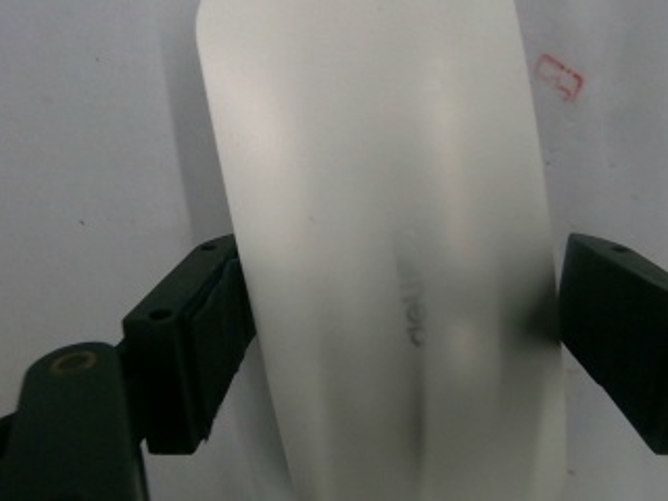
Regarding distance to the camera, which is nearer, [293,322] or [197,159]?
[293,322]

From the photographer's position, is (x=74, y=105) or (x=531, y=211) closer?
(x=531, y=211)

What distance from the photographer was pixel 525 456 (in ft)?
0.305

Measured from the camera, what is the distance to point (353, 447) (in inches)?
3.61

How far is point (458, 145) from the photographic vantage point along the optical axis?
0.276 feet

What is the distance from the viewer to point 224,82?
0.082m

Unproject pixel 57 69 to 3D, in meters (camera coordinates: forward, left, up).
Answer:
(0.113, 0.066, 0.043)

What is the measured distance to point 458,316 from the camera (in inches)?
3.44

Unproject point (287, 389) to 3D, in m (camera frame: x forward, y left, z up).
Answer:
(0.091, 0.009, -0.028)

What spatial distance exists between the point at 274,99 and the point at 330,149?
1.3 cm

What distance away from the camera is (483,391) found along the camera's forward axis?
0.295 feet

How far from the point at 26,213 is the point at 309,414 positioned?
8.7 cm

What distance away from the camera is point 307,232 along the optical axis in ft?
0.279

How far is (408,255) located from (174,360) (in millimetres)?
44

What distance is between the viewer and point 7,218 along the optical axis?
11.8 cm

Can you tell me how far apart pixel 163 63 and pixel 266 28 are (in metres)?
0.045

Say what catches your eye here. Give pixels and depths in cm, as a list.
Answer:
- eraser (389, 259): 8.6 cm
